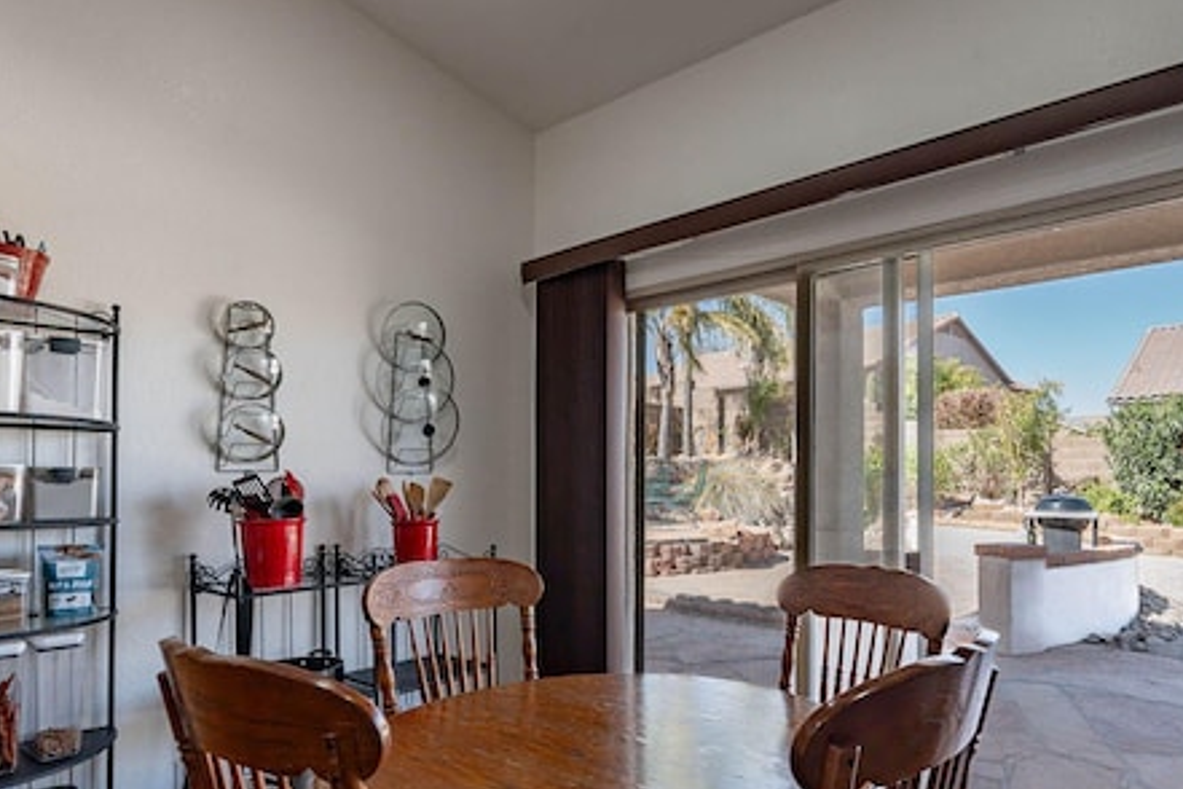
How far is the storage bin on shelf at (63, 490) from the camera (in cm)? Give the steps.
Edge pixels: (28, 492), (100, 492)
True size ≈ 19.4 cm
Size in pixels = 100 - 28 = 72 px
Focal length ≈ 820 px
Depth = focal length · true size / size in pixels = 820 · 19.4 / 72 = 220.9 cm
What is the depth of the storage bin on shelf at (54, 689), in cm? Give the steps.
Edge pixels: (57, 633), (59, 761)
True size ≈ 36.4 cm
Size in pixels = √((59 - 57)² + (761 - 633)²) = 128 px
Depth = focal length · true size / size in pixels = 820 · 36.4 / 128 = 233.2 cm
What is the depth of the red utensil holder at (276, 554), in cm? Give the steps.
Edge pixels: (270, 517), (270, 591)
True size ≈ 21.8 cm
Size in pixels = 591 - 517 = 74 px
Depth = focal length · true size / size in pixels = 820 · 21.8 / 74 = 241.6 cm
